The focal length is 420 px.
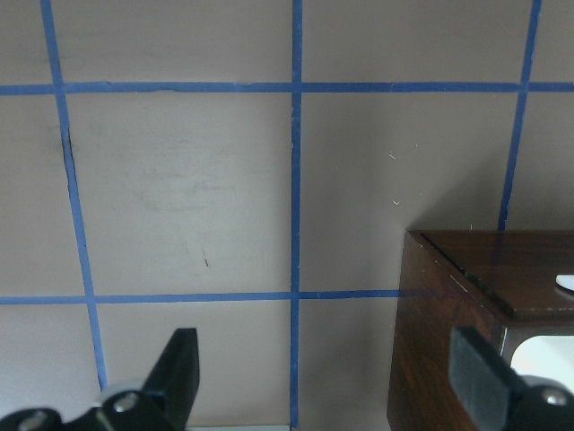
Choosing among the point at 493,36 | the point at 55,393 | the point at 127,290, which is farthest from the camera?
the point at 55,393

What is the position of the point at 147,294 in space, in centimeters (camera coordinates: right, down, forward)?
(-16.7, 9.1, 47.8)

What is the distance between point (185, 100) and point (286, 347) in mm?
306

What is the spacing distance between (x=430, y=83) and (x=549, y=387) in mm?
381

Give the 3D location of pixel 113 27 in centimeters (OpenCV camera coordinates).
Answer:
(-17.1, -17.7, 39.6)

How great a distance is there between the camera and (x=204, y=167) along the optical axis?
17.30 inches

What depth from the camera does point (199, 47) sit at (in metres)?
0.41

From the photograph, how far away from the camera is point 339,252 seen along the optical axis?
477mm

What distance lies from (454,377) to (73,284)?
45.3 cm

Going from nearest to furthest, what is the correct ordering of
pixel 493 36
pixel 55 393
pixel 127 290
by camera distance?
pixel 493 36 → pixel 127 290 → pixel 55 393

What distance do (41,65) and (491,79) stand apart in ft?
1.47

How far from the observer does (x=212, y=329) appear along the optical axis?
0.49 metres

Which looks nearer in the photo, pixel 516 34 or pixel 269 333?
pixel 516 34

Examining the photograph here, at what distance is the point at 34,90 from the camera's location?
40.8 cm

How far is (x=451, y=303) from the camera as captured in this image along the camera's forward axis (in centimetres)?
35.6

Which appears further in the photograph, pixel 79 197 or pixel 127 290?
pixel 127 290

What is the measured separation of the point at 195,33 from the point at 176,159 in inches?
4.87

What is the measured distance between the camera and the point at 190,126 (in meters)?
0.43

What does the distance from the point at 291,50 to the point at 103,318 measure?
36.1cm

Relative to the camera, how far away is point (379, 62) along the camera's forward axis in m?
0.42

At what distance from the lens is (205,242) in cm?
46.4

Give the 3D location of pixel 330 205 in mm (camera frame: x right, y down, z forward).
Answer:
(40, -10, 460)

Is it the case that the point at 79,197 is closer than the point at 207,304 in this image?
Yes
